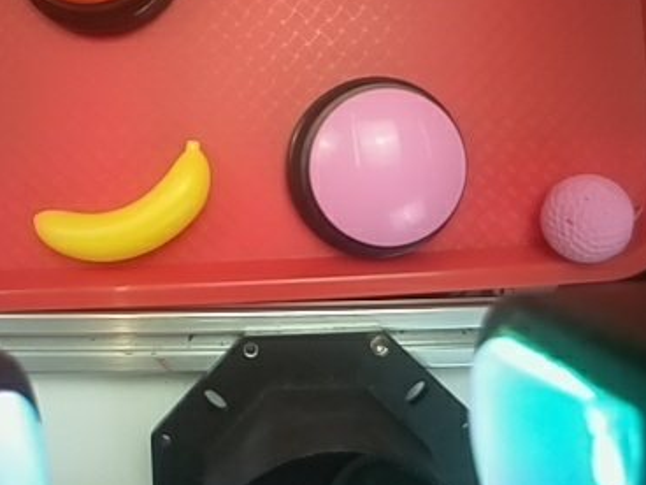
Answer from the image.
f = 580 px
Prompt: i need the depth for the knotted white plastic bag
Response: Can't see any knotted white plastic bag.

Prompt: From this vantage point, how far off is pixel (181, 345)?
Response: 288 mm.

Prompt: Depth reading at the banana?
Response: 260 mm.

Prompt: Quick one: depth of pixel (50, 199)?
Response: 275 mm.

